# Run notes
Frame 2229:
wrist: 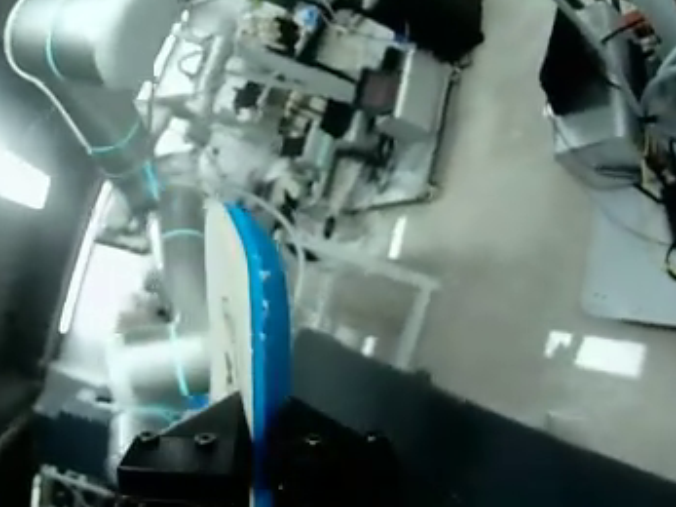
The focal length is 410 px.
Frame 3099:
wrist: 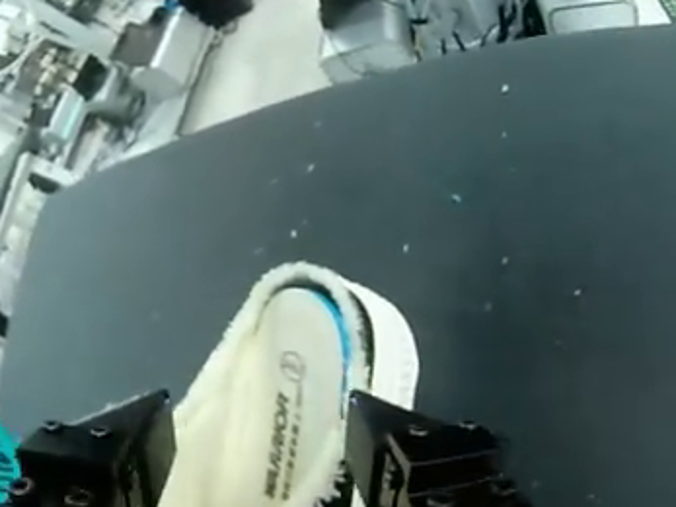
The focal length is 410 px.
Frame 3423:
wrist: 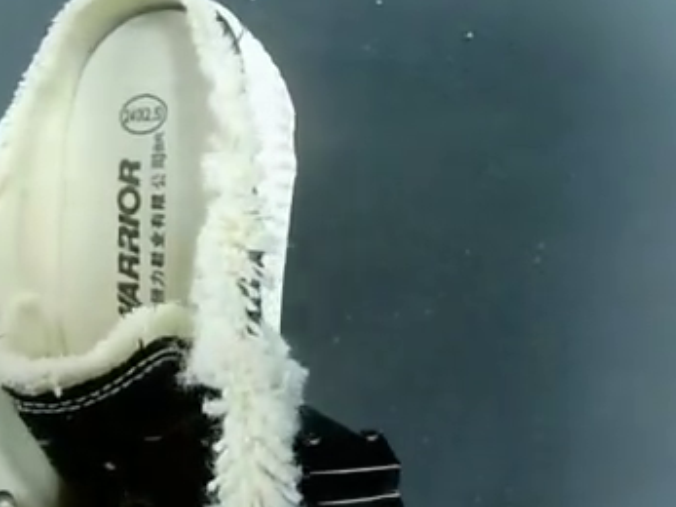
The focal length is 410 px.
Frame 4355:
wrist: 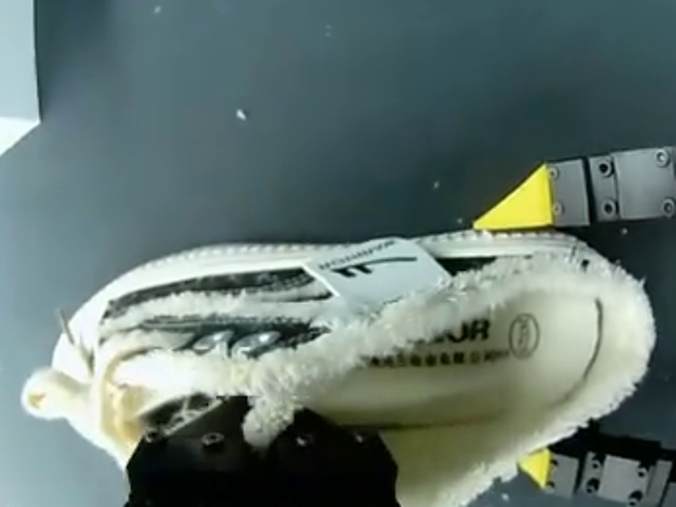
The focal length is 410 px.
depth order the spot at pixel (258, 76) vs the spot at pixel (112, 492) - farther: spot at pixel (112, 492)
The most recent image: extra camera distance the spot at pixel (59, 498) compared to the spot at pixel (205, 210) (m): 0.06
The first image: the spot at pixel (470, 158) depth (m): 1.71
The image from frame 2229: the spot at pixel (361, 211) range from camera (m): 2.61
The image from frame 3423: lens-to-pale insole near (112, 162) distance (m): 0.10
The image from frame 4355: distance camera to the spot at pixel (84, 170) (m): 0.20
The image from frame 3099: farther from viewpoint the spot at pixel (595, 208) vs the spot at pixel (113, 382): spot at pixel (113, 382)
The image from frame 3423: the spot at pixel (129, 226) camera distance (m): 0.10
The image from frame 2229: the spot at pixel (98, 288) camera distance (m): 4.52
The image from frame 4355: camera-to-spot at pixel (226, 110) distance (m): 0.18
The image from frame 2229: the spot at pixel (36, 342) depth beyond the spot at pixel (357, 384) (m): 3.62
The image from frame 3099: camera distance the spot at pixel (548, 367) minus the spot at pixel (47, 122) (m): -2.29
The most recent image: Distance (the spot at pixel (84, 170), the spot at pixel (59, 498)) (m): 0.29
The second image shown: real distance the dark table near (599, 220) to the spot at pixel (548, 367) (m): 0.07
